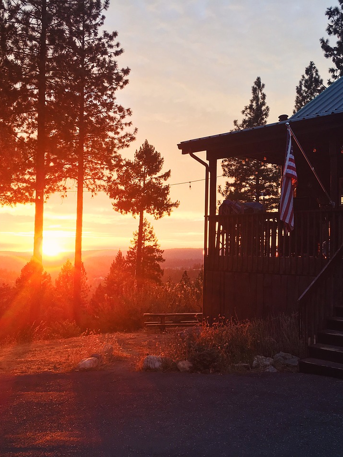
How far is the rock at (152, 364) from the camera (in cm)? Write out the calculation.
Endpoints: (142, 363), (163, 363)
Real size ≈ 34.3 cm
Size in the image = 163 − 142 = 21 px
Focal length ≈ 470 px
Distance from the camera = focal length × real size ÷ size in the image = 470 × 34.3 ÷ 21 = 767.7 cm
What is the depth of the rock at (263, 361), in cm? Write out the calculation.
Endpoints: (252, 362), (272, 362)
Real size ≈ 34.2 cm
Size in the image = 272 − 252 = 20 px
Distance from the camera = focal length × real size ÷ size in the image = 470 × 34.2 ÷ 20 = 803.7 cm
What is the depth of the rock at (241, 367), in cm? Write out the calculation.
Endpoints: (233, 366), (250, 366)
Real size ≈ 29.6 cm
Size in the image = 250 − 233 = 17 px
Distance from the camera = focal length × real size ÷ size in the image = 470 × 29.6 ÷ 17 = 818.4 cm
